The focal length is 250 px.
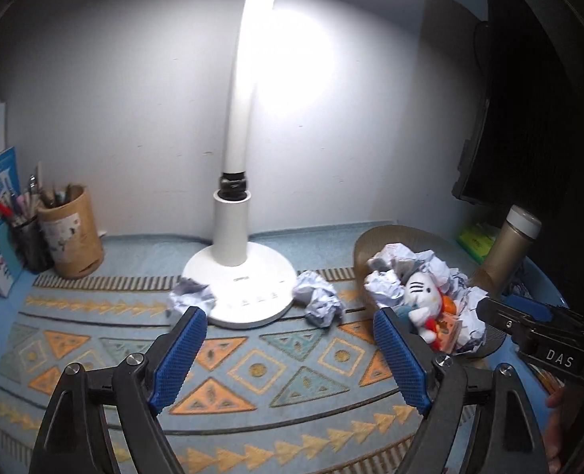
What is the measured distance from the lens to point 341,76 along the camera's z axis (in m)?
0.296

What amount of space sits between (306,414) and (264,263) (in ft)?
0.704

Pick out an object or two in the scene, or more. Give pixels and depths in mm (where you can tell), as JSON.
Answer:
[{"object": "gold thermos", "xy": [505, 252]}, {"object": "white plush cat toy", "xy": [422, 292], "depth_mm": 227}, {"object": "white desk lamp", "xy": [239, 280], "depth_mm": 314}, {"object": "pen holder", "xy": [72, 236]}, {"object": "brown woven basket", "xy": [374, 236], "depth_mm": 371}]

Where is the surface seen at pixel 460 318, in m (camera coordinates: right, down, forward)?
(0.210, 0.099, 0.238)

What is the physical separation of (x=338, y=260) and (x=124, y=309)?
0.342 m

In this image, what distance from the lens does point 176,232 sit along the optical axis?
1.223 feet

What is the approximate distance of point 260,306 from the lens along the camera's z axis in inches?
11.19

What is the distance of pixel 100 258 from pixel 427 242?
56.0 centimetres

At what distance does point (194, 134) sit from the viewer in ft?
0.974

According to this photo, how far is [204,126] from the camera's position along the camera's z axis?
295mm

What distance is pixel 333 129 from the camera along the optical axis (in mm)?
344

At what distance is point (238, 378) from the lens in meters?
0.217

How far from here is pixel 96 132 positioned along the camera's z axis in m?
0.244

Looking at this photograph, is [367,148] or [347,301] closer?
[347,301]

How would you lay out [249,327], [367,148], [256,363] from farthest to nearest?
[367,148] → [249,327] → [256,363]

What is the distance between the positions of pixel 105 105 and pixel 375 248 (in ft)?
1.524

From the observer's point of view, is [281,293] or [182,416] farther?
[281,293]

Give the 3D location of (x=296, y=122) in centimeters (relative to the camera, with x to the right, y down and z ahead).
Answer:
(0.8, -16.5, 32.6)
